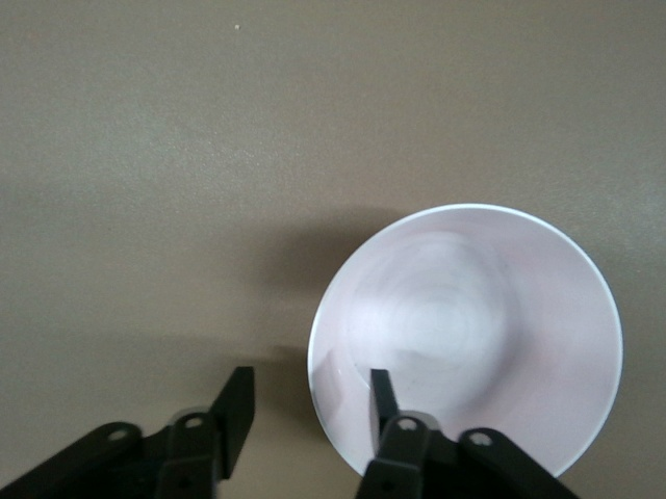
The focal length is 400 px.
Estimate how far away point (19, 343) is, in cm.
18.9
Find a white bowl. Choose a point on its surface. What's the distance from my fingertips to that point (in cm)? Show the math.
Where the fingertips would meet: pixel (310, 406), depth ≈ 16.4 cm
White bowl: pixel (489, 317), depth ≈ 19.3 cm
Ahead = object depth - fingertip depth = 19.3 - 16.4 = 2.9 cm
Right of the fingertips ≈ 8.4 cm
Down from the fingertips ≈ -3.2 cm
Total distance = √(ahead² + right² + down²) = √(2.9² + 8.4² + (-3.2)²) = 9.4 cm
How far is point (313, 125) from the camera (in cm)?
18.4
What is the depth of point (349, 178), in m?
0.19
